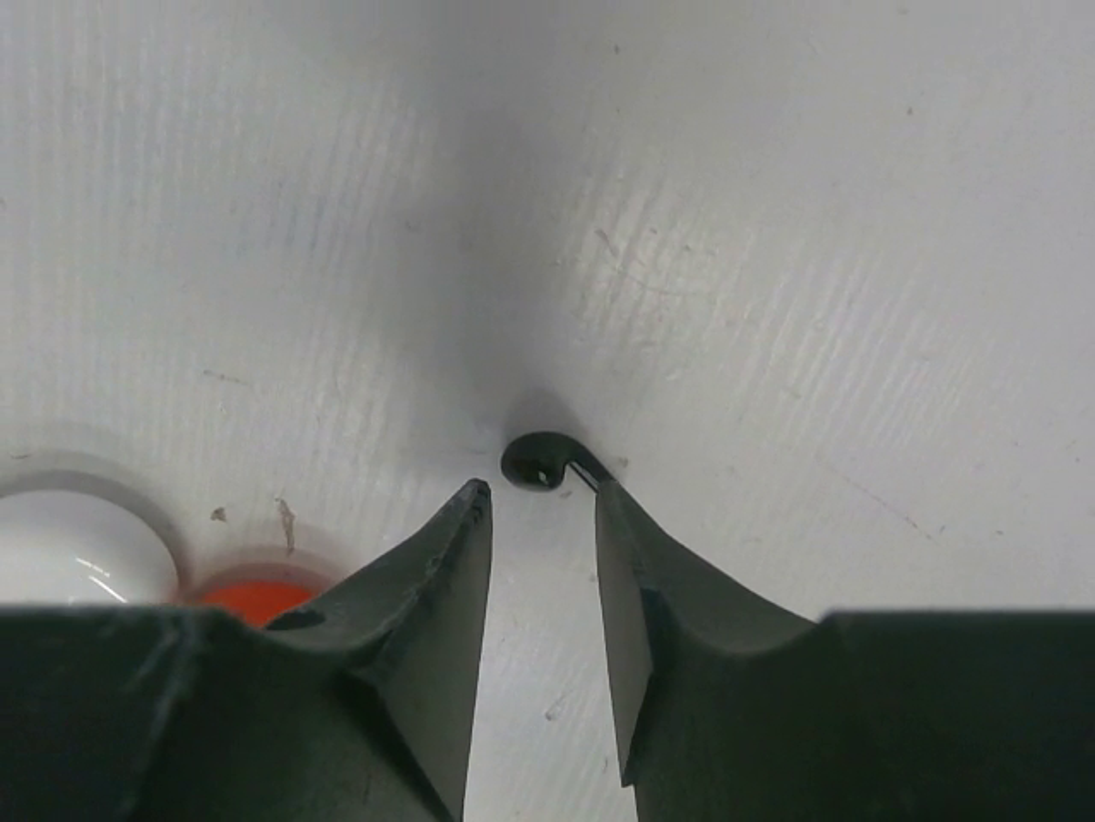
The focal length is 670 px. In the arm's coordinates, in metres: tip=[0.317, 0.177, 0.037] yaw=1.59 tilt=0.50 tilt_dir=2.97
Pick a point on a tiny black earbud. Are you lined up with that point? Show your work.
Tiny black earbud: pixel (543, 461)
Where the gripper would land: (538, 465)
Error right in the picture ≈ 0.001 m
Error up in the picture ≈ 0.001 m
Picture right, in the arm's axes = (cos(yaw), sin(yaw)) = (cos(1.59), sin(1.59)) = (-0.019, 1.000)
Picture up, in the arm's axes = (-sin(yaw), cos(yaw)) = (-1.000, -0.019)
Move = error right × picture right + error up × picture up = 0.001 × (-0.019, 1.000) + 0.001 × (-1.000, -0.019) = (-0.001, 0.001) m
Goal = tip + move = (0.317, 0.177) + (-0.001, 0.001) = (0.316, 0.178) m
Distance to move = √((-0.001)² + 0.001²) = 0.001 m
Lined up (within 0.02 m)? 0.001 < 0.02, so yes
